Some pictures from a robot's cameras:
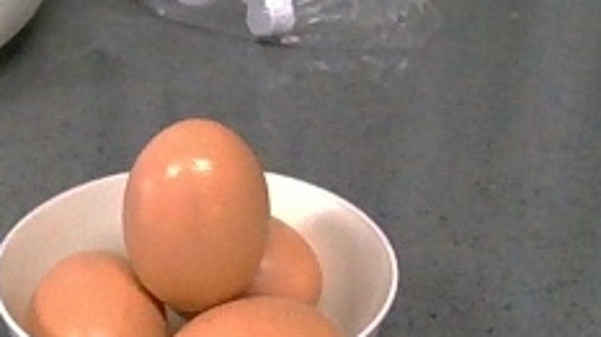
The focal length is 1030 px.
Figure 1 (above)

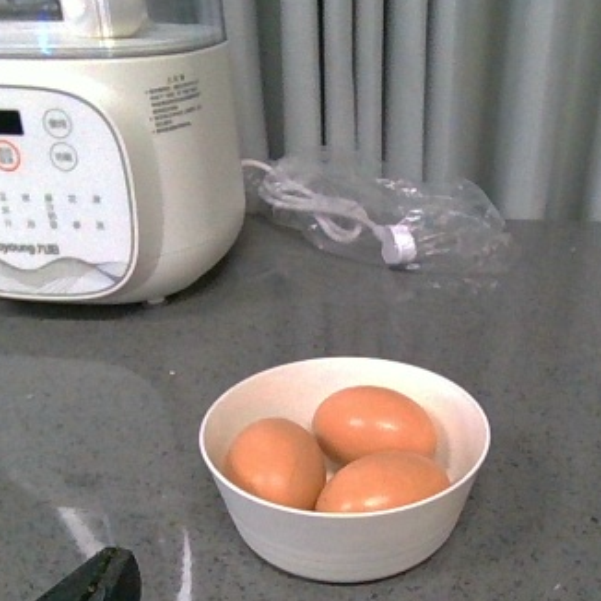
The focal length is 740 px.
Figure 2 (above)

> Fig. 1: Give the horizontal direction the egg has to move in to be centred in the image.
Right
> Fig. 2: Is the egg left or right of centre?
Right
